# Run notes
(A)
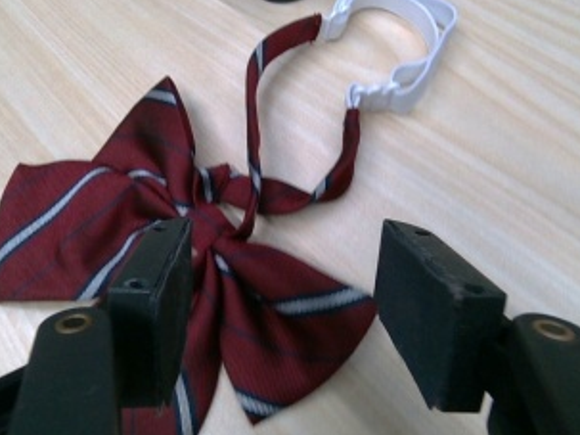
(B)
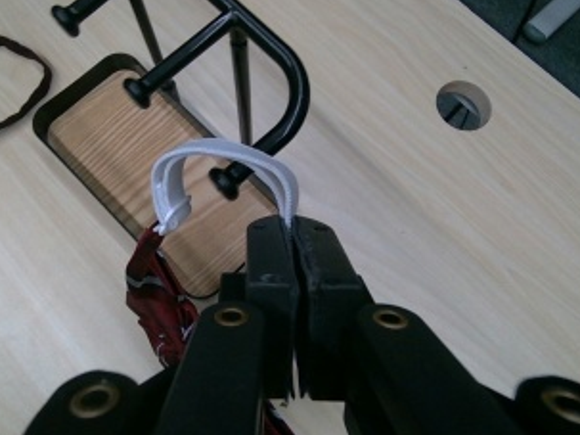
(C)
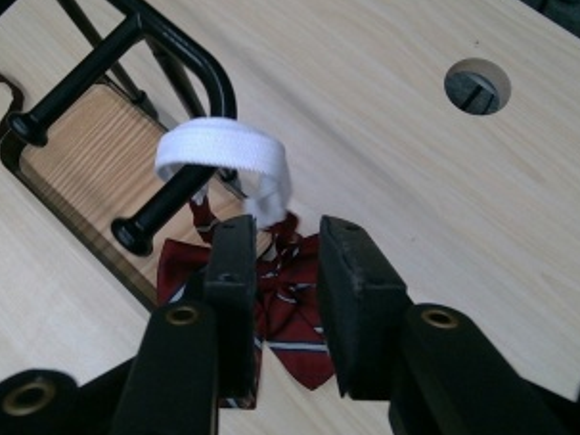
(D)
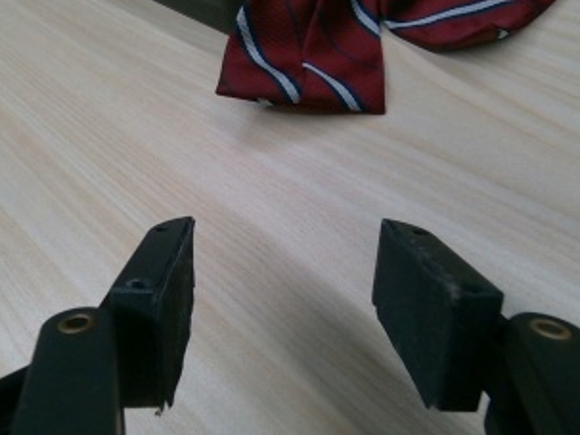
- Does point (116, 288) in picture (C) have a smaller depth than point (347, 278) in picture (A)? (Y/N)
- N
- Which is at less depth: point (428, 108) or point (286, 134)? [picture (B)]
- point (286, 134)
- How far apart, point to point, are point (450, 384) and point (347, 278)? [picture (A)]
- ~7.7 cm
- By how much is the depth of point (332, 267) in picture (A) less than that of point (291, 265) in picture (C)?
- 11.4 cm
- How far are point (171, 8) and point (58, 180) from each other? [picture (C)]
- ~17.5 cm
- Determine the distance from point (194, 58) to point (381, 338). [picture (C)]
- ~9.1 cm
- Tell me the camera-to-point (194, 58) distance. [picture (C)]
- ~11.9 cm
